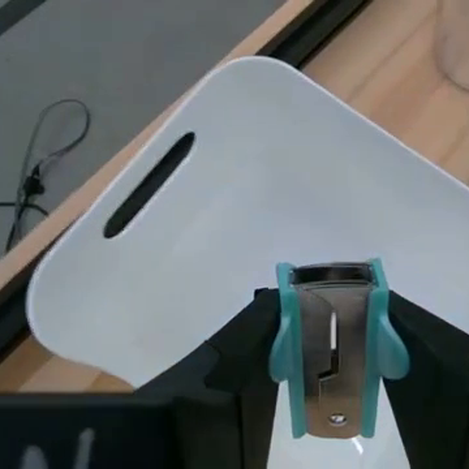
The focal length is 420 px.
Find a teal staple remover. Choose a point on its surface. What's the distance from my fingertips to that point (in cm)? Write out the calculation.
Where the fingertips would meet: pixel (331, 311), depth ≈ 11.0 cm
Teal staple remover: pixel (339, 351), depth ≈ 9.6 cm
Ahead = object depth − fingertip depth = 9.6 − 11.0 = -1.4 cm
Right of the fingertips ≈ 0.1 cm
Down from the fingertips ≈ 0.7 cm
Straight-line distance = √(ahead² + right² + down²) = √((-1.4)² + 0.1² + 0.7²) = 1.6 cm
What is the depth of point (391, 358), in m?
0.090
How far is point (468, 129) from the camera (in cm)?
26.0
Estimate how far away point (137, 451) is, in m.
0.036
